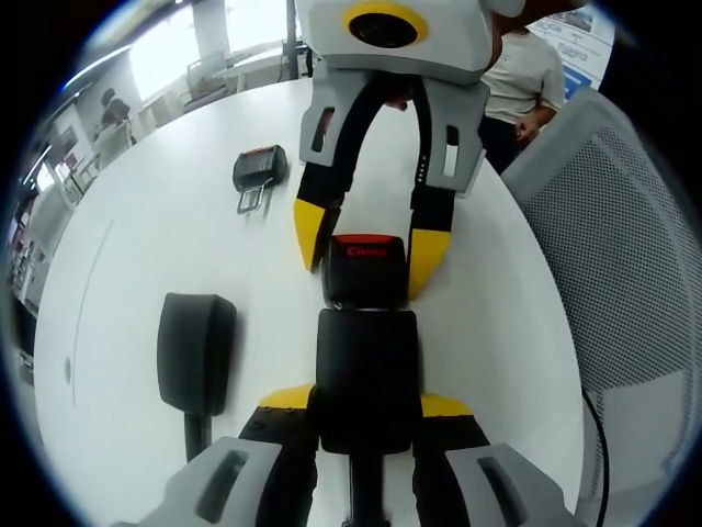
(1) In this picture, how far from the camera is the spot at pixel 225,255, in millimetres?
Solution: 165 millimetres
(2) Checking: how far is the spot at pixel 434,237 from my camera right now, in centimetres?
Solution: 11.6 centimetres
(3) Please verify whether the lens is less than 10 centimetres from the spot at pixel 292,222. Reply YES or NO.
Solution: NO
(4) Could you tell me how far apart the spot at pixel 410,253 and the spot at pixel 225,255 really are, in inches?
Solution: 5.7 inches
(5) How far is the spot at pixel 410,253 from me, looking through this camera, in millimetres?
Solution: 123 millimetres
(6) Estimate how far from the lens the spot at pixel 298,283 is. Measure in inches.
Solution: 6.1 inches
